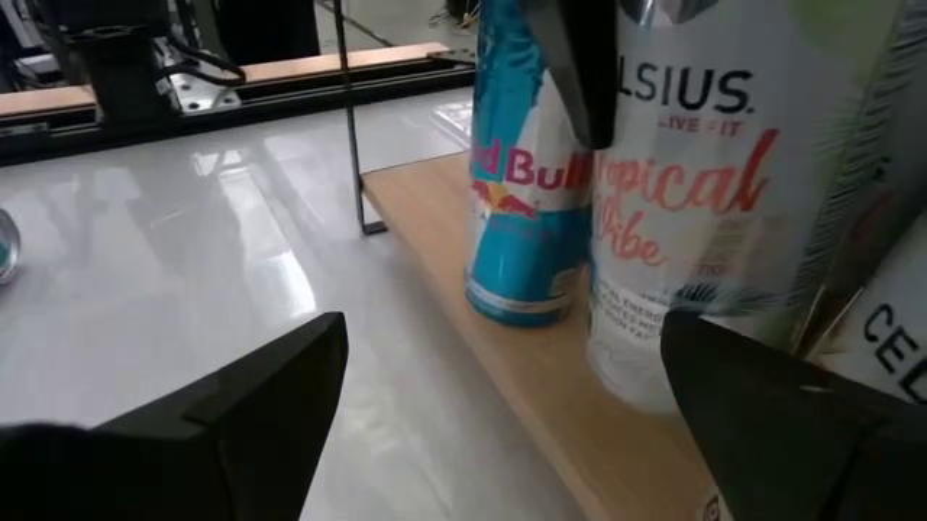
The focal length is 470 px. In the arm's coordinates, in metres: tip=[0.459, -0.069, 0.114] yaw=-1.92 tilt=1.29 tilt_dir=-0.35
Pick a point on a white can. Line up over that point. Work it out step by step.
White can: pixel (695, 203)
Going straight down, the gripper lands: below the picture
Gap right in the picture ≈ 0.038 m
Gap up in the picture ≈ 0.006 m
Picture right, in the arm's axes = (cos(yaw), sin(yaw)) = (cos(-1.92), sin(-1.92)) = (-0.342, -0.940)
Picture up, in the arm's axes = (-sin(yaw), cos(yaw)) = (0.940, -0.342)
Move = gap right × picture right + gap up × picture up = 0.038 × (-0.342, -0.940) + 0.006 × (0.940, -0.342) = (-0.007, -0.038) m
New position = tip + move = (0.459, -0.069) + (-0.007, -0.038) = (0.452, -0.107) m
Distance to move = √((-0.007)² + (-0.038)²) = 0.039 m
Lined up already (within 0.02 m)? 0.039 ≥ 0.02, so no
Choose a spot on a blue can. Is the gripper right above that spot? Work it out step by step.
Blue can: pixel (525, 188)
Going straight down, the gripper lands: below the picture
Gap right in the picture ≈ 0.011 m
Gap up in the picture ≈ 0.066 m
Picture right, in the arm's axes = (cos(yaw), sin(yaw)) = (cos(-1.92), sin(-1.92)) = (-0.342, -0.940)
Picture up, in the arm's axes = (-sin(yaw), cos(yaw)) = (0.940, -0.342)
Move = gap right × picture right + gap up × picture up = 0.011 × (-0.342, -0.940) + 0.066 × (0.940, -0.342) = (0.058, -0.033) m
New position = tip + move = (0.459, -0.069) + (0.058, -0.033) = (0.517, -0.102) m
Distance to move = √(0.058² + (-0.033)²) = 0.067 m
Lined up (within 0.02 m)? 0.067 ≥ 0.02, so no
